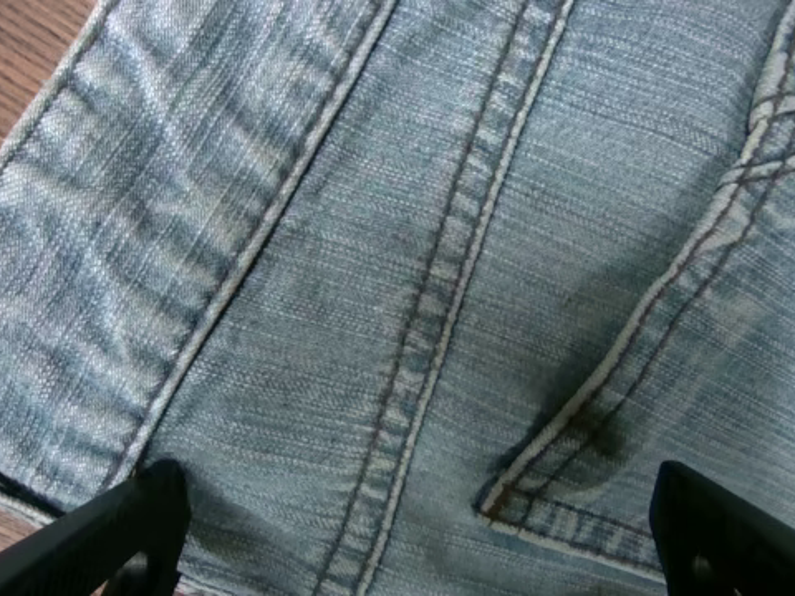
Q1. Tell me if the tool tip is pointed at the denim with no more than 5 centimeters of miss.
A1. yes

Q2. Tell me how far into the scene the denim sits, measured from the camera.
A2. roughly 12.2 centimeters

